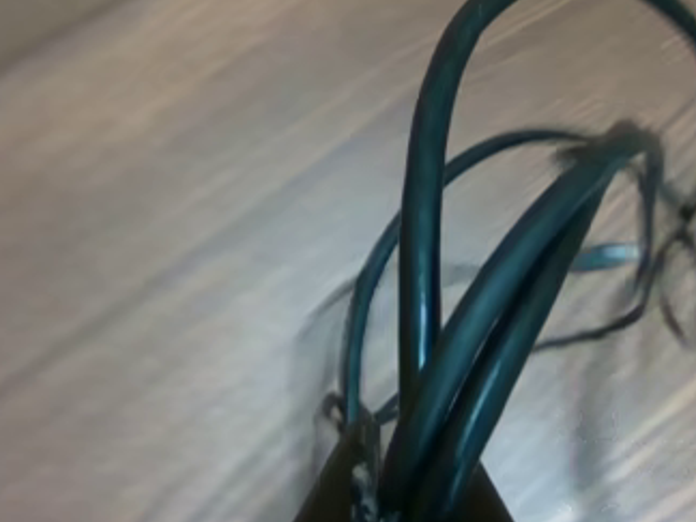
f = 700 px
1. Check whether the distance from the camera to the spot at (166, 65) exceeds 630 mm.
No.
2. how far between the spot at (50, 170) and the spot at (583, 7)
326 mm.
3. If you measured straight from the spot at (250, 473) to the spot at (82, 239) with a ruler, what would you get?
152 mm.
